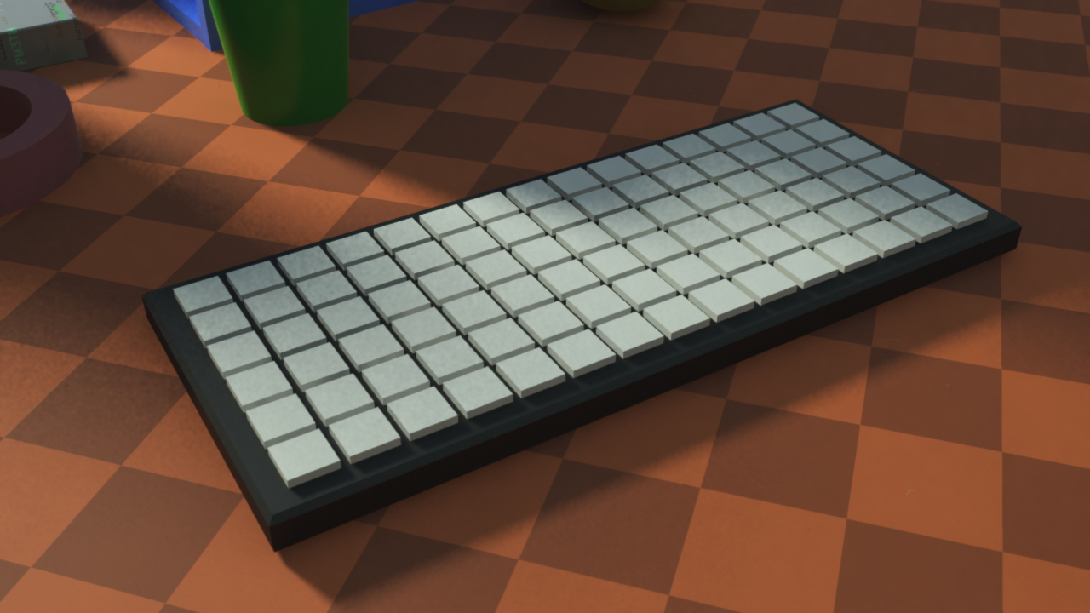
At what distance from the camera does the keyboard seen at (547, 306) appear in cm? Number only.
39.4
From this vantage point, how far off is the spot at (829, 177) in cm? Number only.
46.5
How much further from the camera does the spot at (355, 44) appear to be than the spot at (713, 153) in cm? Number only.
13.8
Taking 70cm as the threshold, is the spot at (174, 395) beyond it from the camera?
no
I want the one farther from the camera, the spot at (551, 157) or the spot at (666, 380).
spot at (551, 157)
